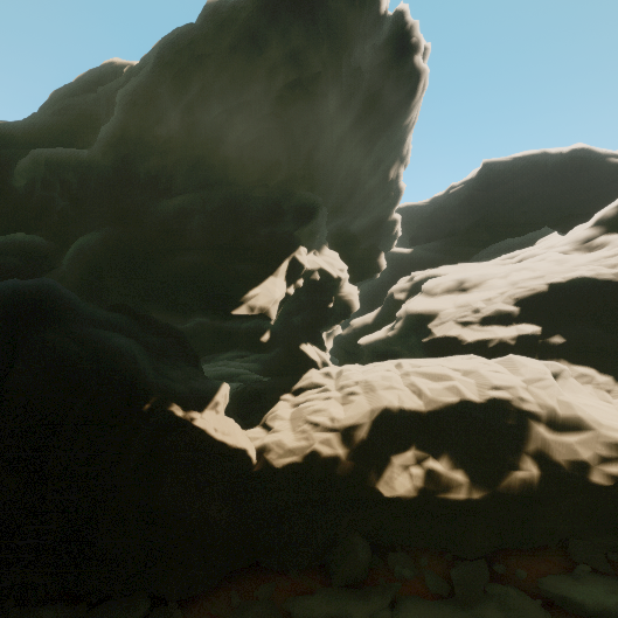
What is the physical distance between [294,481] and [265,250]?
33.2 ft

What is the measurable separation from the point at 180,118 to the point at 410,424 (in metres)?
19.5

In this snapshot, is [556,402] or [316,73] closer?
[556,402]

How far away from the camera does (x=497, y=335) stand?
1789 centimetres

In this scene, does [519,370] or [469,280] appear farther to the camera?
[469,280]

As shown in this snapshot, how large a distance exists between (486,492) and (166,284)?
13200 millimetres

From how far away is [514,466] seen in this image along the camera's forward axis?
11.6 m

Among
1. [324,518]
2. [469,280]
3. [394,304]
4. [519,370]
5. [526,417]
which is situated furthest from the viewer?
[394,304]

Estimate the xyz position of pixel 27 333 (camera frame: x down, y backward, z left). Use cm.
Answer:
(66, -950, 734)

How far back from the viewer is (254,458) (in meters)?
12.5

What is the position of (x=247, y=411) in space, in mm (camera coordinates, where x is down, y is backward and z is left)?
(4738, -16746, 2846)

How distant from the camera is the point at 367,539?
1239cm

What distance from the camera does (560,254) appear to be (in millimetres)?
24728

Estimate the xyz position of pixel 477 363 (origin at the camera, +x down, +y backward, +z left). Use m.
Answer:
(2.31, -15.50, -6.91)

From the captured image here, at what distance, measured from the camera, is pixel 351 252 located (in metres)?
33.2

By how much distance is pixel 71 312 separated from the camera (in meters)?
10.9

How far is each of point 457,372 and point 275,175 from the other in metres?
13.4

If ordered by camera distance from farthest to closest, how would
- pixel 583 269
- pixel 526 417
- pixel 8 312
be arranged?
pixel 583 269
pixel 526 417
pixel 8 312

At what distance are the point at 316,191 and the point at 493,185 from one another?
110ft

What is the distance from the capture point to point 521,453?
39.0 feet

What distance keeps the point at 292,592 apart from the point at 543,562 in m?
7.66

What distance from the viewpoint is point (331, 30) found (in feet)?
74.2

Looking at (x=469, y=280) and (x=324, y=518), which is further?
(x=469, y=280)
